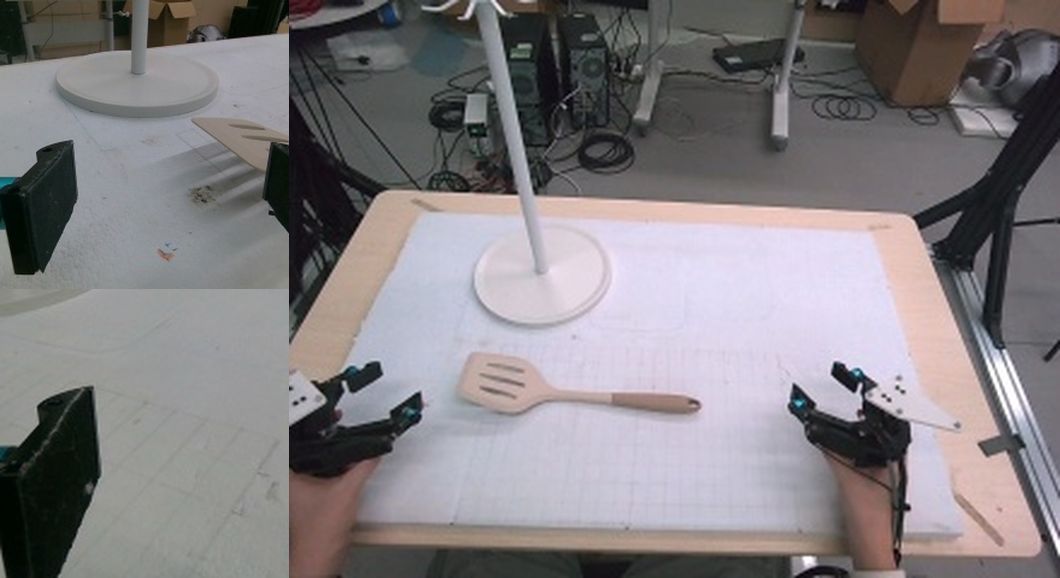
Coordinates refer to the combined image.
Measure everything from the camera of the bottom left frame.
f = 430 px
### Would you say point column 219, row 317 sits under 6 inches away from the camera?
No

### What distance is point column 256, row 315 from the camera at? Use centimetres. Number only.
30.7

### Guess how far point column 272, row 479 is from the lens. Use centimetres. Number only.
17.5

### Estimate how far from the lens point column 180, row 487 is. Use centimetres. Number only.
18.2

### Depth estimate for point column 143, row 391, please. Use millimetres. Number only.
248

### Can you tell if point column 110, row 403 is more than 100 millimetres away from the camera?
Yes

